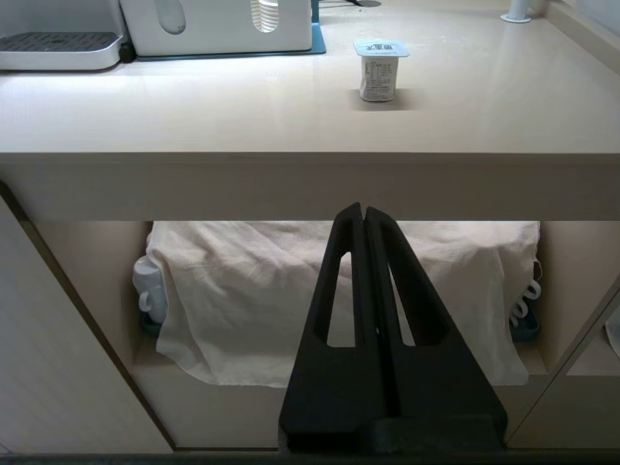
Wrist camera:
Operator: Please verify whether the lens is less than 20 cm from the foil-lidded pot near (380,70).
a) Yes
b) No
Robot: b)
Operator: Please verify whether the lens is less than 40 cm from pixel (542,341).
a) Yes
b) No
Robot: b)
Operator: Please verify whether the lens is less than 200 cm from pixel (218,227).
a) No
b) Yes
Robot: b)
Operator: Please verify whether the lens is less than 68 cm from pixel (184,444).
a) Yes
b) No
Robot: b)
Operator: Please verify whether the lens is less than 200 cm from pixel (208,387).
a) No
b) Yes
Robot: b)
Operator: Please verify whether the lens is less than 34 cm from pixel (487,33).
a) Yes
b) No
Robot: b)
